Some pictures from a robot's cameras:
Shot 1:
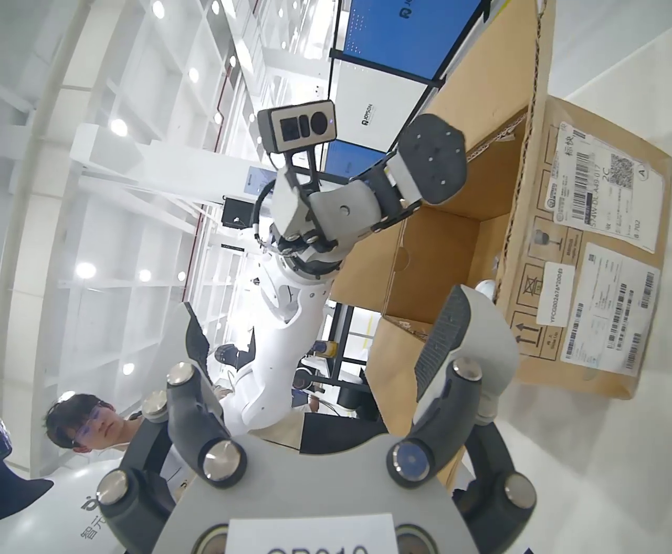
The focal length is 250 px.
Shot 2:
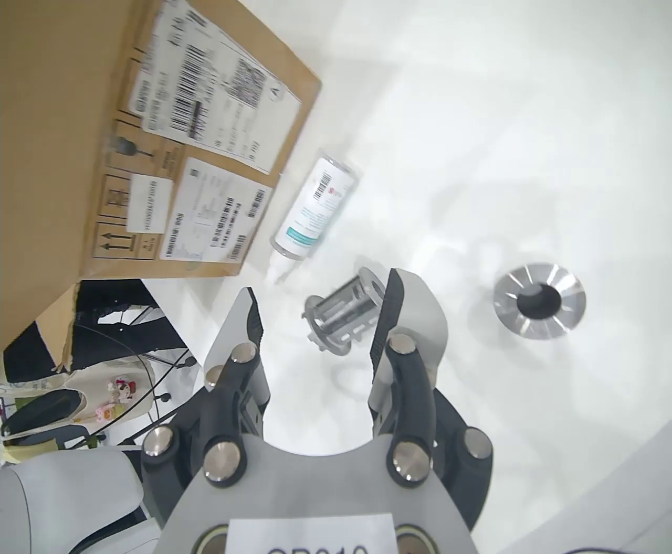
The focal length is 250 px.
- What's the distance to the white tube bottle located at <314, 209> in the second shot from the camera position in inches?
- The camera is 9.1 inches from the white tube bottle located at <314, 209> in the second shot.
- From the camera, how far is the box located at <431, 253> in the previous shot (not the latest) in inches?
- Roughly 19.7 inches.
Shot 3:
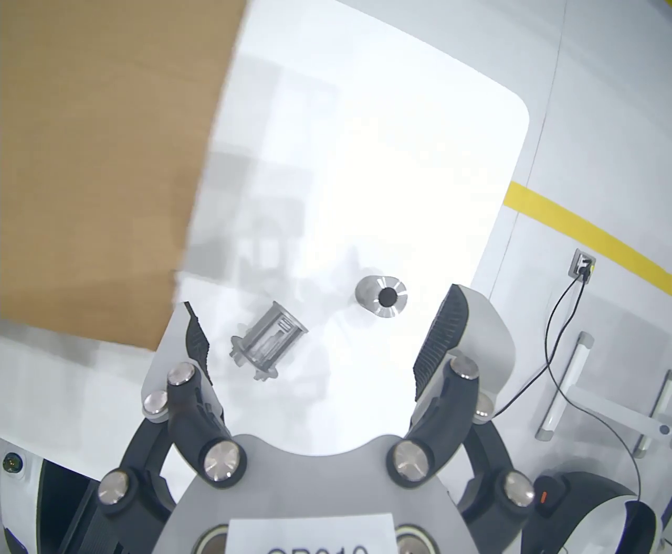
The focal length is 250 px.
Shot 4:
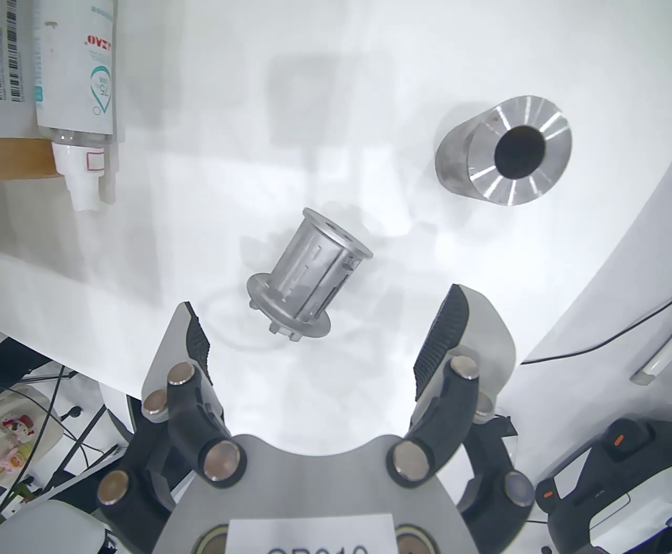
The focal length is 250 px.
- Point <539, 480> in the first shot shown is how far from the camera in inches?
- Depth: 11.0 inches.
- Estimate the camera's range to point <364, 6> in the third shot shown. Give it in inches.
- 33.0 inches.
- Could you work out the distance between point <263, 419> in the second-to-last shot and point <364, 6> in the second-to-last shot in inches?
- Roughly 50.5 inches in a straight line.
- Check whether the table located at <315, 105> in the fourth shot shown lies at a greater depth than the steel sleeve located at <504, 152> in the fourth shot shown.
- Yep.
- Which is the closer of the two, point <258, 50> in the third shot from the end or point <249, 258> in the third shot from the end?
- Point <258, 50> in the third shot from the end is closer.
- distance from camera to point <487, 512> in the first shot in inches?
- Maybe 2.4 inches.
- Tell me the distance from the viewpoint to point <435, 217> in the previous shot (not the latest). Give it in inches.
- I'd estimate 11.1 inches.
